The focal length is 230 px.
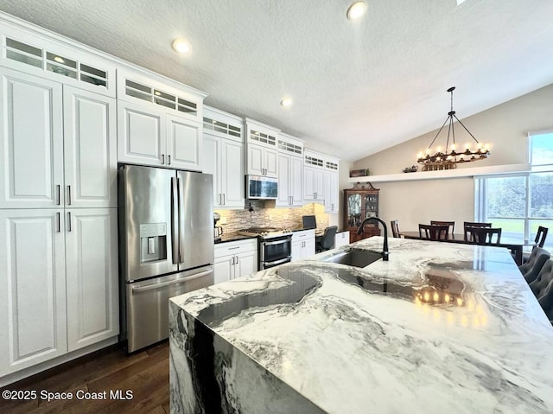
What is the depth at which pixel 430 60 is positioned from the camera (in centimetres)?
293

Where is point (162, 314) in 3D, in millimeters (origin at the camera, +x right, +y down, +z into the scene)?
(-1118, 1046, 2260)

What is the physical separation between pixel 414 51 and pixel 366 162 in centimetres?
416

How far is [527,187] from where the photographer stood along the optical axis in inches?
185

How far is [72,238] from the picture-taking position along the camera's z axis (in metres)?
1.87

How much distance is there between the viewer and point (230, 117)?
3334mm

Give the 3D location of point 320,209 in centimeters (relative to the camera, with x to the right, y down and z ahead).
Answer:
(104, 6, 550)

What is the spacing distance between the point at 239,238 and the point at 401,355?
273cm

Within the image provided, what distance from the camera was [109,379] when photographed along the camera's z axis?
178cm

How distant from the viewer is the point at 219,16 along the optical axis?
1.91 meters

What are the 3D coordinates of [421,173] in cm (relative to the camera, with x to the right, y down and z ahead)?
(345, -80, 552)

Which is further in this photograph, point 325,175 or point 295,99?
point 325,175

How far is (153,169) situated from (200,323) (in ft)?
5.74

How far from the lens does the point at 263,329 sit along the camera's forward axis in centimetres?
82

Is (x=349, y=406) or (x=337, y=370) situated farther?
(x=337, y=370)

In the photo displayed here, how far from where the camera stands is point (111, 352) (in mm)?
2115

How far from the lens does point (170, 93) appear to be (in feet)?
8.08

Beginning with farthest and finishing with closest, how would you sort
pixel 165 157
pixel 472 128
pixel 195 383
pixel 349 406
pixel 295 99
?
pixel 472 128
pixel 295 99
pixel 165 157
pixel 195 383
pixel 349 406

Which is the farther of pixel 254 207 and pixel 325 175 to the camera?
pixel 325 175

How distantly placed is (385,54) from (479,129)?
408 centimetres

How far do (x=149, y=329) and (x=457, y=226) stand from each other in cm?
632

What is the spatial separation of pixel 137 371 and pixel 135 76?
2607 mm

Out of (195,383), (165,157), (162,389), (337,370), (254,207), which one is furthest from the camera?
(254,207)
